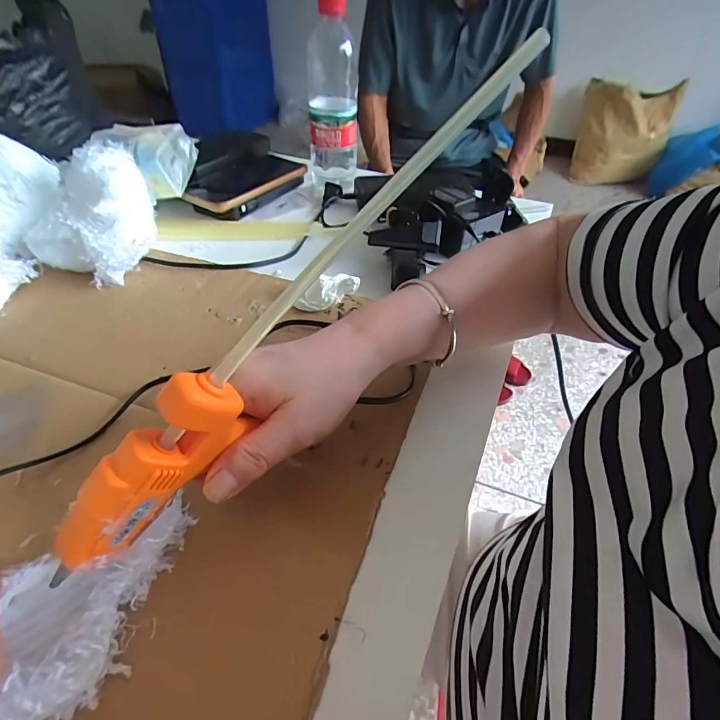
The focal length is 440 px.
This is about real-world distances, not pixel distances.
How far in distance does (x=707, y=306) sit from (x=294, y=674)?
268mm

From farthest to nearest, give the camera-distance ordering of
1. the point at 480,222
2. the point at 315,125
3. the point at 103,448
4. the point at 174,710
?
the point at 315,125
the point at 480,222
the point at 103,448
the point at 174,710

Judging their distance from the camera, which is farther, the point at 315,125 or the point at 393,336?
the point at 315,125

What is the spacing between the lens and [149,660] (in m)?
0.21

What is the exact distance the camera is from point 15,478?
0.28m

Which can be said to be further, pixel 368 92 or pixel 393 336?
pixel 368 92

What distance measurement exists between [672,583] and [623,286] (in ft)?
0.57

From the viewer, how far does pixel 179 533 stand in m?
0.25

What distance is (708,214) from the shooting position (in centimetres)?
23.0

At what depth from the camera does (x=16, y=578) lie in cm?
22.4

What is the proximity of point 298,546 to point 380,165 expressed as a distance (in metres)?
1.38

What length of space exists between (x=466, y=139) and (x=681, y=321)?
1.27 meters

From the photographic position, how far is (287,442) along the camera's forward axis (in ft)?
0.73

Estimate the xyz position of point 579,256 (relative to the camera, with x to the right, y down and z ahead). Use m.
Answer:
(0.149, -0.071, 0.297)

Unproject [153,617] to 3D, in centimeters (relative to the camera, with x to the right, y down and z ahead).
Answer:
(-10.5, 13.1, 22.2)

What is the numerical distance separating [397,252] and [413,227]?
3.2 centimetres

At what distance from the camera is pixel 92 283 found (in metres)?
0.43

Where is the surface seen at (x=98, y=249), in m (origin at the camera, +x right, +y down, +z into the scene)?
(-0.251, -0.106, 0.418)

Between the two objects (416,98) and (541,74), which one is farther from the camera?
(541,74)

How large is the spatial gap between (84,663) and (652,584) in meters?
0.25

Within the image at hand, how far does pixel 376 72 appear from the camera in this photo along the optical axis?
1229 millimetres

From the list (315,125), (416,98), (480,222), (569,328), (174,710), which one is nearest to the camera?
(174,710)

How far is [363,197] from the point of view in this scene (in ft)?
1.88
